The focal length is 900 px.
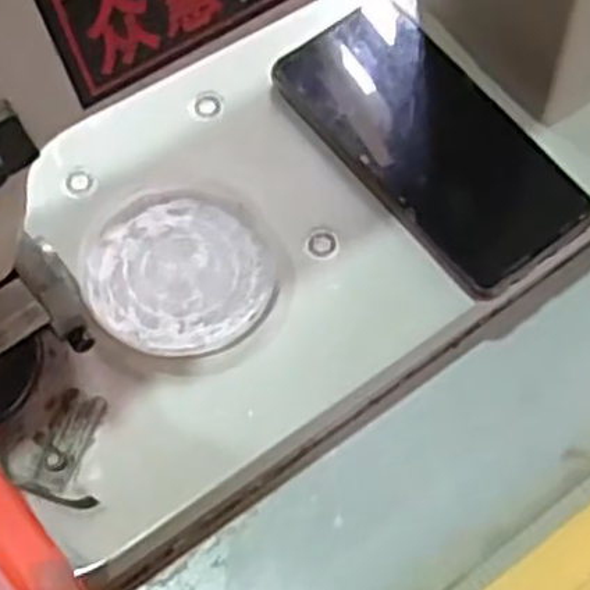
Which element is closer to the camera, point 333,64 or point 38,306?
point 38,306

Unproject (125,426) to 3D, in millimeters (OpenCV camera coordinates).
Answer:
(-75, 60, 405)

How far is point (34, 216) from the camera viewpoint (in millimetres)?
450

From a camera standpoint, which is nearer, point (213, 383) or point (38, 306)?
point (38, 306)

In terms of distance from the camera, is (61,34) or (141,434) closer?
(61,34)

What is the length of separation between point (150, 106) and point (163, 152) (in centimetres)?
3.1

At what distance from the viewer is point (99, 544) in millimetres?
382

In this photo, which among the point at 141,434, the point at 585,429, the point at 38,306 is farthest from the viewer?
the point at 585,429

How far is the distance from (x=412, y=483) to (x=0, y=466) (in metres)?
0.19

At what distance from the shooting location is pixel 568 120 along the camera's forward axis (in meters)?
0.46

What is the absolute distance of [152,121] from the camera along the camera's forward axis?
1.578 feet

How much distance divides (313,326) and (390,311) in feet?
0.12

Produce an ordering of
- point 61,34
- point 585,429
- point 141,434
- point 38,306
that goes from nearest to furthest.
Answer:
point 61,34 < point 38,306 < point 141,434 < point 585,429

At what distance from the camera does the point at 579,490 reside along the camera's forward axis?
0.43 metres

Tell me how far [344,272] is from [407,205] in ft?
0.14

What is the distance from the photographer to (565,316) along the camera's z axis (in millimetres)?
474

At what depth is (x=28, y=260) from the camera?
1.170 ft

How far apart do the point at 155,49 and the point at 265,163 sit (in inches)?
7.47

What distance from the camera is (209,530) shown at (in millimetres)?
433

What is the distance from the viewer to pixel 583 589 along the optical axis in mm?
407

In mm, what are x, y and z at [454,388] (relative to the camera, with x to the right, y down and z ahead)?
(83, 49, 457)

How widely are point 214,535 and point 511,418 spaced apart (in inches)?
6.33

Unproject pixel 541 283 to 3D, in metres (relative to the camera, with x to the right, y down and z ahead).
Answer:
(0.134, -0.006, 0.480)
